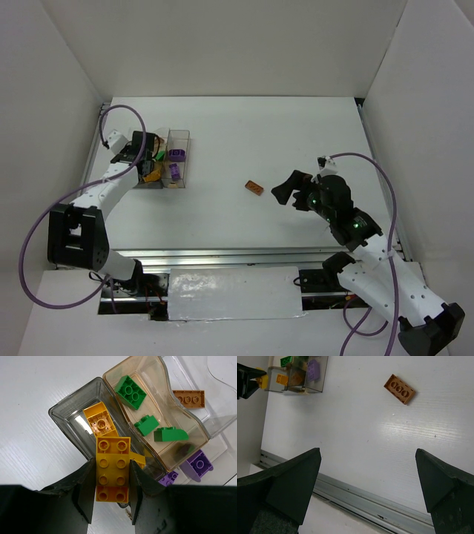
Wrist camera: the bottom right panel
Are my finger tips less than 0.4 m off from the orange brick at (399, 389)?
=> yes
